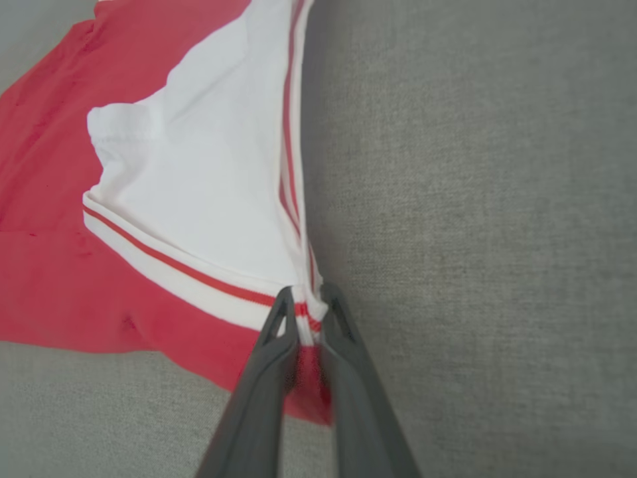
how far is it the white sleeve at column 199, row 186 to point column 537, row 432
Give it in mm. Roughly 154 millimeters
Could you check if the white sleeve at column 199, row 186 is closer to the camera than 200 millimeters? Yep
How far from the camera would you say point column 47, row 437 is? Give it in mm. Roughly 199 millimeters
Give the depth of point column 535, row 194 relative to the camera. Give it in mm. Roughly 103 millimeters
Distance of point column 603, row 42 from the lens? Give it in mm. Roughly 103 millimeters
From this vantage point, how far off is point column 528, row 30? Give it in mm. Roughly 113 millimeters
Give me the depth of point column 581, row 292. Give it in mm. Roughly 95 millimeters
